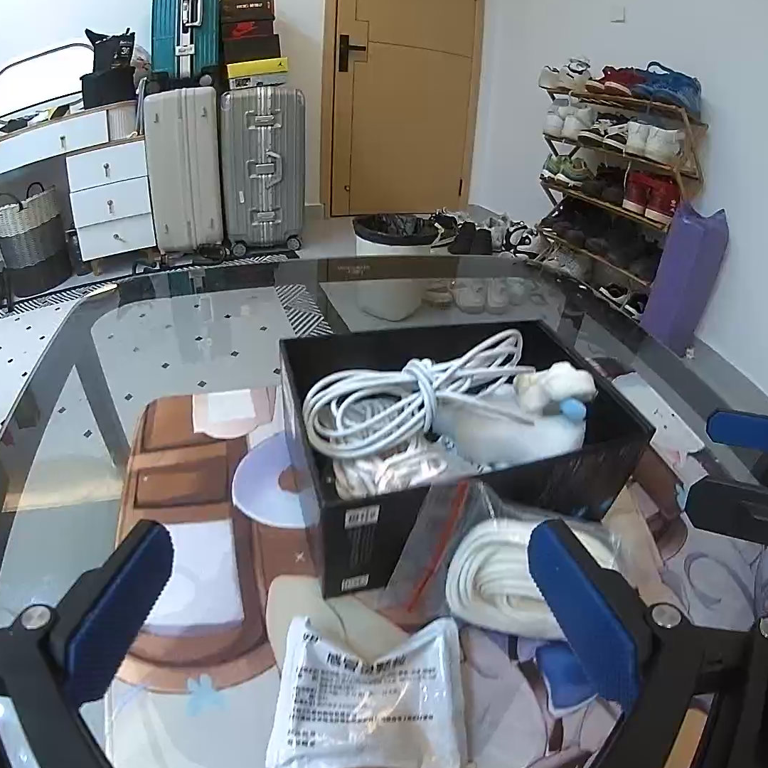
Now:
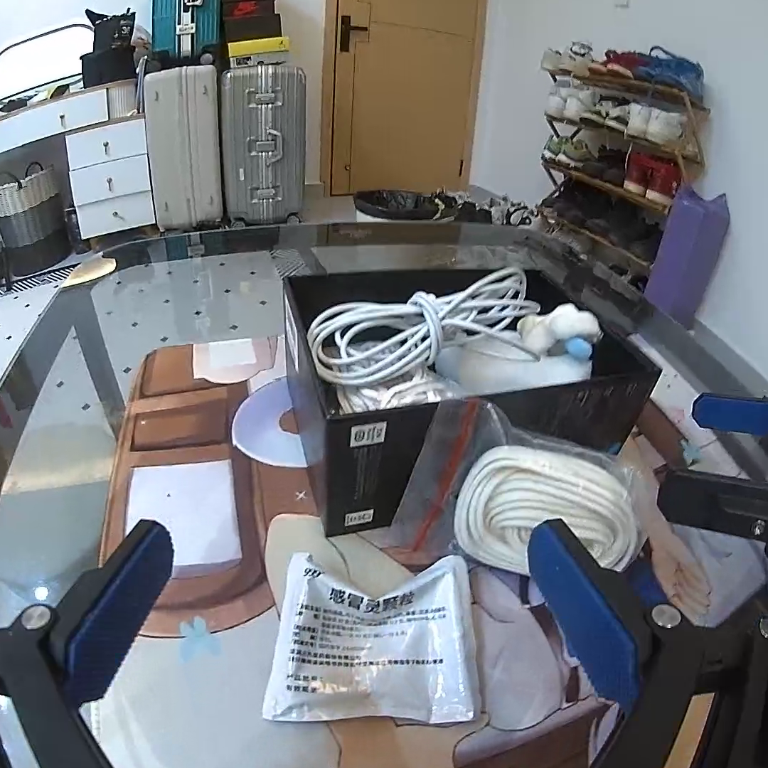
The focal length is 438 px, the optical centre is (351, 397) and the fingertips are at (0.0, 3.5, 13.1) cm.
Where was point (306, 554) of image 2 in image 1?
[305, 618]
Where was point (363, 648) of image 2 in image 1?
[358, 706]
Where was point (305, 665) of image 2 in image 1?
[304, 721]
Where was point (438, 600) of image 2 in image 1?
[429, 662]
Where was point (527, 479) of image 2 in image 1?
[515, 551]
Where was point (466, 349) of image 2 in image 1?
[462, 411]
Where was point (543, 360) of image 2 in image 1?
[538, 422]
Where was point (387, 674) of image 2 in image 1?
[380, 729]
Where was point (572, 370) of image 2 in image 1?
[566, 433]
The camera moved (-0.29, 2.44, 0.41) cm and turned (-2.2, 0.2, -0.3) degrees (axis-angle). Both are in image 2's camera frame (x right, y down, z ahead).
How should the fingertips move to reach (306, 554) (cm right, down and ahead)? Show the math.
Match in image 1: (305, 618)
Lens distortion: too large to triangulate
Estimated depth ≈ 16.9 cm
Right of the camera ≈ -1.8 cm
Down from the camera ≈ 6.4 cm
From the fingertips = (right, down, depth) − fingertips = (-1.8, 6.4, 16.9) − (0.0, 3.5, 13.1) = (-1.8, 2.9, 3.8) cm
Between the fingers? no
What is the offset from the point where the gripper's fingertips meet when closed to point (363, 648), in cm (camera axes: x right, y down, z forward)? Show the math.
Match in image 1: (358, 706)
Lens distortion: too large to triangulate
Estimated depth ≈ 14.5 cm
Right of the camera ≈ 0.4 cm
Down from the camera ≈ 9.4 cm
From the fingertips = (right, down, depth) − fingertips = (0.4, 9.4, 14.5) − (0.0, 3.5, 13.1) = (0.4, 5.9, 1.4) cm
Between the fingers? no
